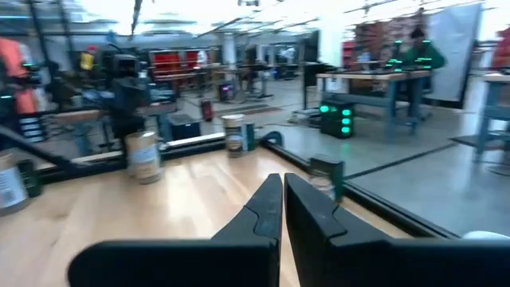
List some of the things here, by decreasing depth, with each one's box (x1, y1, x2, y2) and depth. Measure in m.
red fabric: [186, 51, 198, 69]; 5.111 m
red fabric: [152, 51, 182, 79]; 4.959 m
white board: [426, 3, 482, 101]; 3.978 m
black computer tower: [320, 100, 355, 139]; 3.580 m
blue workbench: [317, 70, 430, 140]; 3.267 m
blue workbench: [475, 73, 510, 162]; 2.418 m
metal can: [245, 123, 257, 151]; 0.742 m
metal can: [222, 114, 247, 158]; 0.702 m

